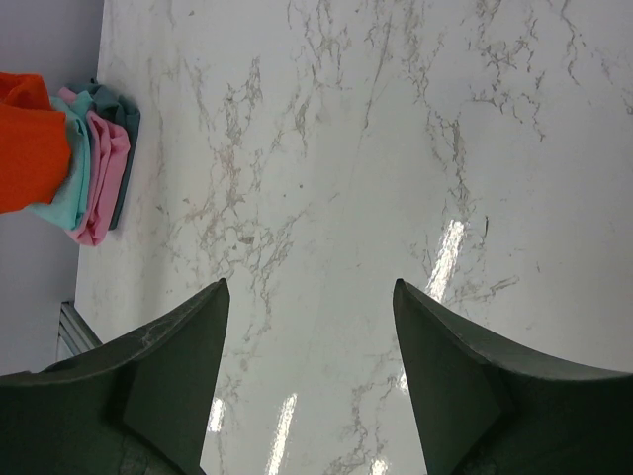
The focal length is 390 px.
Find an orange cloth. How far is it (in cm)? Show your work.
Position in the image: (34, 143)
Edge pixels: (35, 75), (35, 202)
Size in the image = 202 - 75 = 127 px
Physical size ~ 16.5 cm
Distance = focal length * physical size / size in the image = 390 * 16.5 / 127 = 50.7 cm
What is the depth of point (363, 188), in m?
0.311
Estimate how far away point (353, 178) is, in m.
0.317
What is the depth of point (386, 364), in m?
0.300
